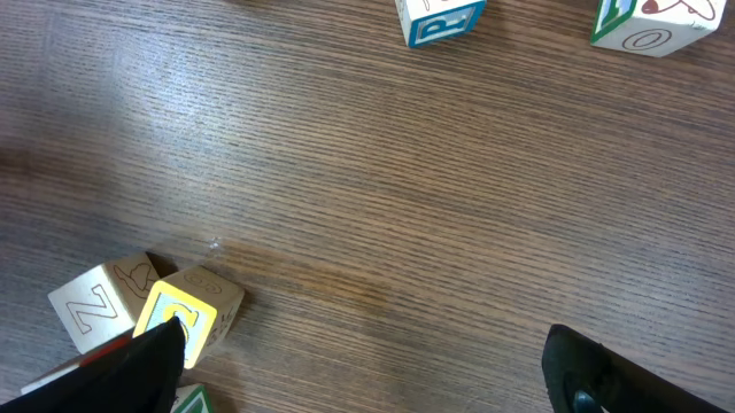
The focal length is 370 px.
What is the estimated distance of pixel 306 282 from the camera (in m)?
0.18

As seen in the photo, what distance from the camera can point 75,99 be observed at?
0.597ft

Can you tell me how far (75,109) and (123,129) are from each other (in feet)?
0.09

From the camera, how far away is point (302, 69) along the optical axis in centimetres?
17.4

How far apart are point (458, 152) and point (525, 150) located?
30mm

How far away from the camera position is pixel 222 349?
0.604 ft

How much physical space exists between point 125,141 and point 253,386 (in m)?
0.14

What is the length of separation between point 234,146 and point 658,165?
0.20 m

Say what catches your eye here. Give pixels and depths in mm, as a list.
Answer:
- blue-edged cube (440, 18): 145 mm
- yellow cube (188, 316): 153 mm

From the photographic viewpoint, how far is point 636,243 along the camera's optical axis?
169mm

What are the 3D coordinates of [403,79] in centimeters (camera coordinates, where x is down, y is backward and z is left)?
(-5.8, -17.1, -1.8)

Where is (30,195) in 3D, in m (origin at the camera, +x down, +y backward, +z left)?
(-0.005, -0.186, 0.169)

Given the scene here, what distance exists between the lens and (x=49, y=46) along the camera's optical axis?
0.595 feet

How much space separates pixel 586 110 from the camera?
16.7cm

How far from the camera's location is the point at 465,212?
17.3cm
